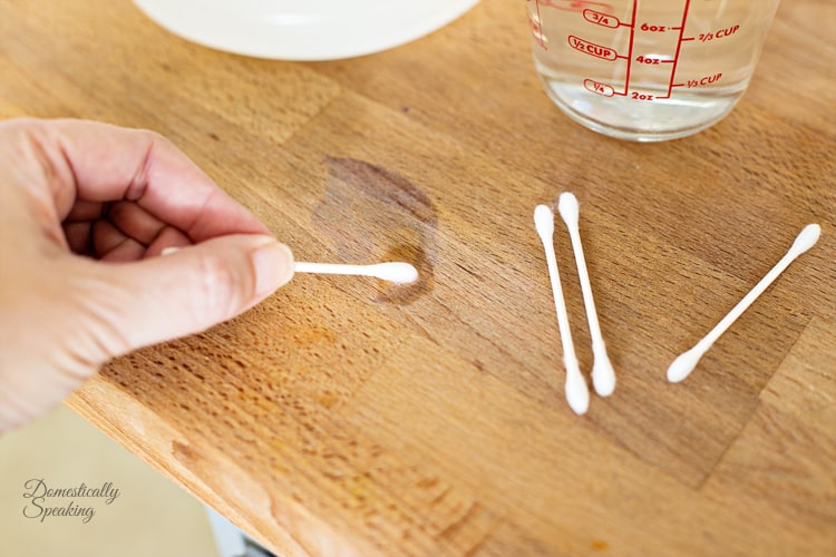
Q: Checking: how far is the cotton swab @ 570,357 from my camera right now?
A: 39.2 centimetres.
